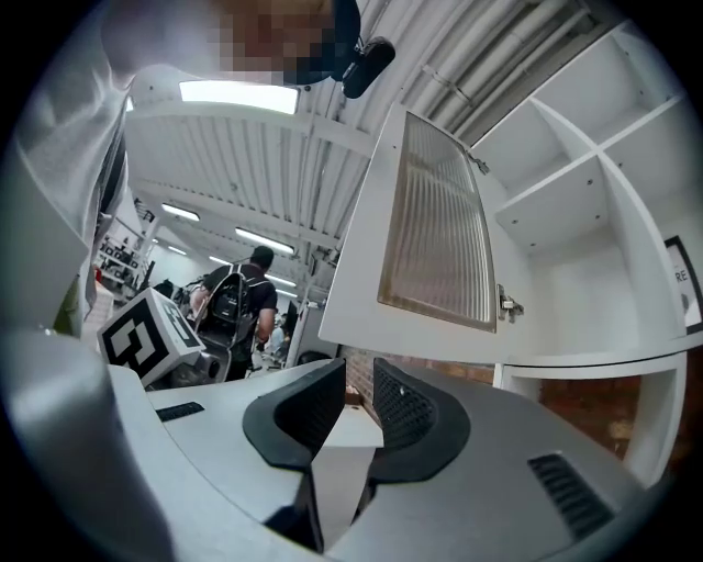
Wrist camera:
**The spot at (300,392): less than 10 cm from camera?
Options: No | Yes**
Yes

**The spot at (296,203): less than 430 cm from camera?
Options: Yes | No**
Yes

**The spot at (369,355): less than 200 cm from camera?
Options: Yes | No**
Yes

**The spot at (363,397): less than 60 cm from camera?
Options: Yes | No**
No

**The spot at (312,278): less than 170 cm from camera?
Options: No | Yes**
No

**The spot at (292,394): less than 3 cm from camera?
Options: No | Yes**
No

